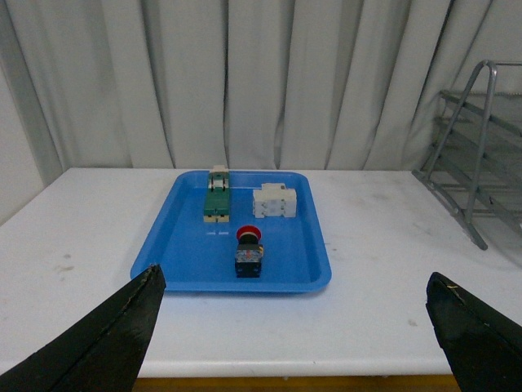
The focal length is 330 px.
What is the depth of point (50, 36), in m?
0.601
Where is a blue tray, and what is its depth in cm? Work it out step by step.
Pixel: (194, 251)
Opposite edges: (150, 230), (320, 232)
Size in the image = sqrt((320 - 150)**2 + (232 - 230)**2) = 170 px
True size ~ 26.7 cm
Distance from the camera = focal length * true size / size in the image = 330 * 26.7 / 170 = 51.8 cm
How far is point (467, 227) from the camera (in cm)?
56.4
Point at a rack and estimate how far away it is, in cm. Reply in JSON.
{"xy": [474, 165], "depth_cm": 57.4}
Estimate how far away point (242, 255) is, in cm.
45.1
